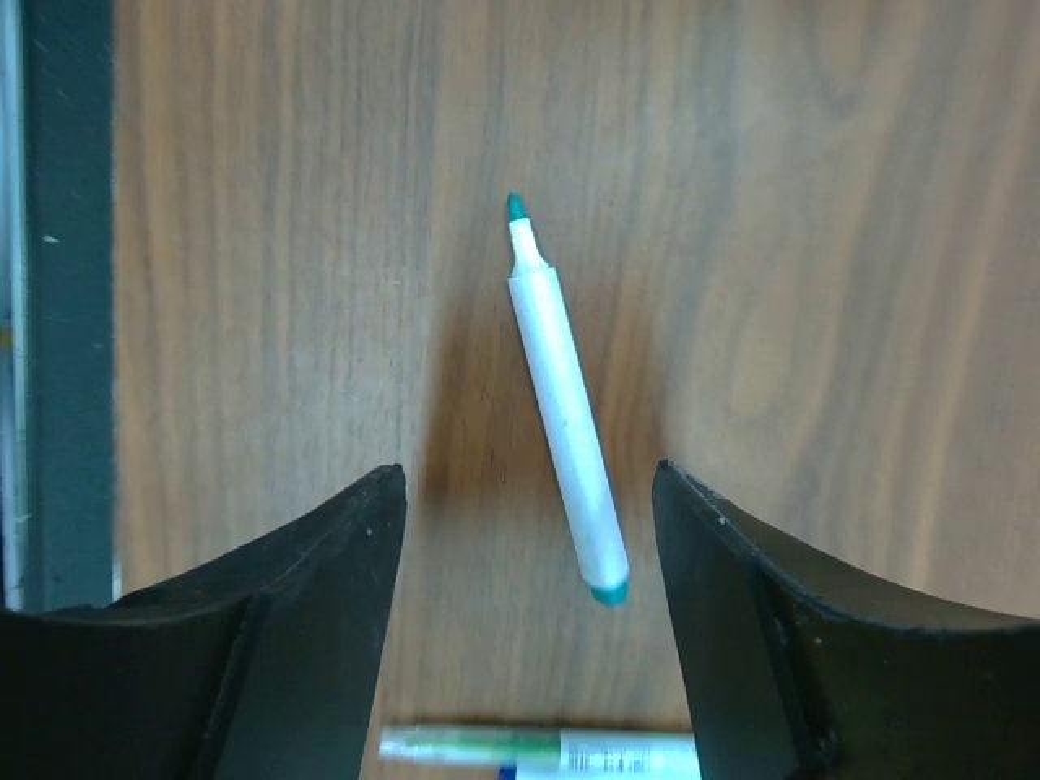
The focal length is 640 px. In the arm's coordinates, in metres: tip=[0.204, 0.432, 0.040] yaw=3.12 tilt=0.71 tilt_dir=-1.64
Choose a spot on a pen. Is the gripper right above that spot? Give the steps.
Pen: at (537, 293)
Where the gripper would land: (524, 447)
Gap right in the picture ≈ 0.003 m
Gap up in the picture ≈ 0.042 m
Picture right, in the arm's axes = (cos(yaw), sin(yaw)) = (cos(3.12), sin(3.12)) = (-1.000, 0.022)
Picture up, in the arm's axes = (-sin(yaw), cos(yaw)) = (-0.022, -1.000)
Move = gap right * picture right + gap up * picture up = 0.003 * (-1.000, 0.022) + 0.042 * (-0.022, -1.000) = (-0.004, -0.042) m
Target = tip + move = (0.204, 0.432) + (-0.004, -0.042) = (0.200, 0.390) m
Distance to move = sqrt((-0.004)^2 + (-0.042)^2) = 0.042 m
Lined up (within 0.02 m)? 0.042 >= 0.02, so no
